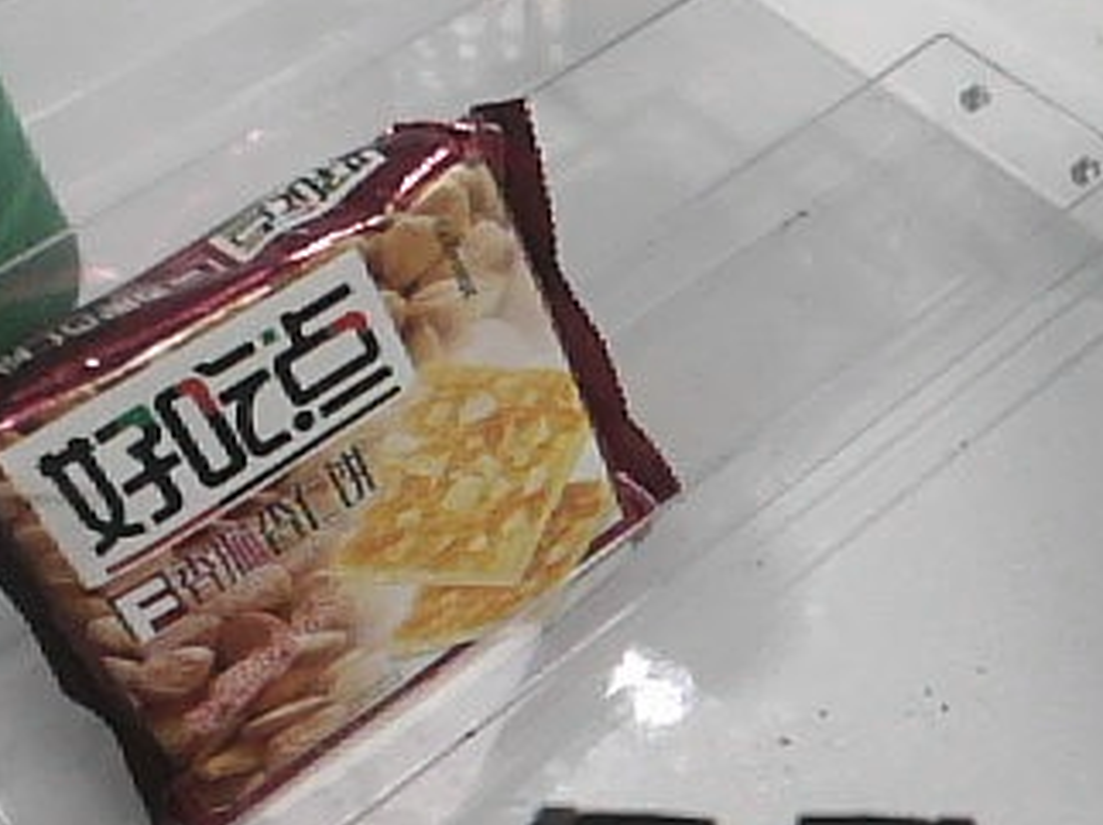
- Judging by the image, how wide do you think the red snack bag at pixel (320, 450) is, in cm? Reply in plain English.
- The width of the red snack bag at pixel (320, 450) is 13.7 cm.
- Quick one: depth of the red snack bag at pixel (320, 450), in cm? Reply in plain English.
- The estimated depth of the red snack bag at pixel (320, 450) from the camera is 35.2 cm.
